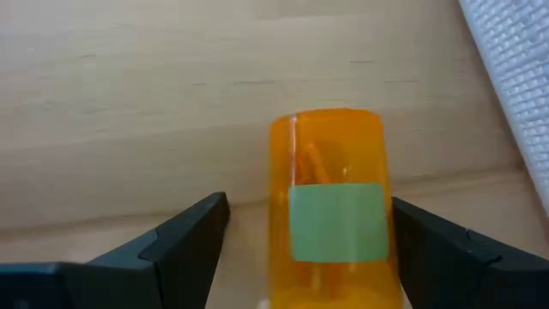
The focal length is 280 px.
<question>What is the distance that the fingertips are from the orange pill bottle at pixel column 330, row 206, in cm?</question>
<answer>About 2.9 cm straight-line.</answer>
